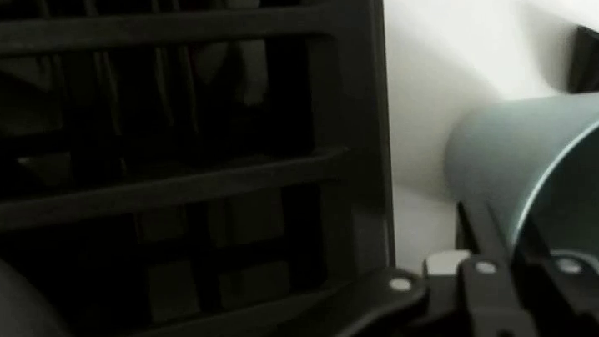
Does the point at 553,64 lie beyond 10 centimetres of the camera? (yes/no)
Answer:
Yes.
how far is the point at 164,100 from the point at 423,287 in real life
No need to be exact. Spell it out.
Answer:
Fourteen centimetres.
Is the point at 164,100 less than 35 centimetres out from the lens? (yes/no)
Answer:
Yes.
Taking 4.7 centimetres as the threshold, is the point at 423,287 beyond it from the camera? (yes/no)
Answer:
Yes.
From where this photo was taken, how far away is the point at 402,271? No need to be exact. Spell it out.
Answer:
Twelve centimetres.
